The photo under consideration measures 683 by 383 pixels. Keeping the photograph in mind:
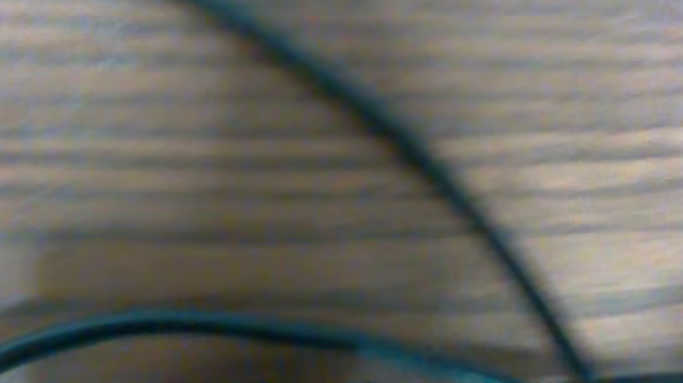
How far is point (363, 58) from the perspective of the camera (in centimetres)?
11.4

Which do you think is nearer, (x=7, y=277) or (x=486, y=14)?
(x=7, y=277)

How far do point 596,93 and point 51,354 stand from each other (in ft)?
0.391

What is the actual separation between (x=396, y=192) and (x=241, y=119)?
0.033 metres

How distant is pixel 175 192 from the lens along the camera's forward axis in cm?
10.2

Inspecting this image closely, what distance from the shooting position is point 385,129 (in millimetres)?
113

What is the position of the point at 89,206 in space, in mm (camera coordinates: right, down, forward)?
(-45, 3, 98)

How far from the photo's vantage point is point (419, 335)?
0.107 m

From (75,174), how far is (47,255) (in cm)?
1.5

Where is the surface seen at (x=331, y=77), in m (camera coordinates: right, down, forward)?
(-0.002, -0.022, 0.112)

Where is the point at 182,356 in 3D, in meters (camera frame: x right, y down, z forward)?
(-0.028, 0.029, 0.098)

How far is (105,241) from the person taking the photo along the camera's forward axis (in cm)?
9.8

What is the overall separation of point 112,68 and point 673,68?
0.119 metres

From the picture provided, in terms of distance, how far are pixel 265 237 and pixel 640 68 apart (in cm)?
9.0

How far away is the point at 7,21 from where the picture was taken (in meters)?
0.101

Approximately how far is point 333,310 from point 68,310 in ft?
0.153

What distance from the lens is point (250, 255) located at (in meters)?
0.103

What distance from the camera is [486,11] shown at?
0.122 metres

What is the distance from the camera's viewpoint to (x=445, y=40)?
0.389ft

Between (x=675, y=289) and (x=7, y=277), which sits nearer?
(x=7, y=277)
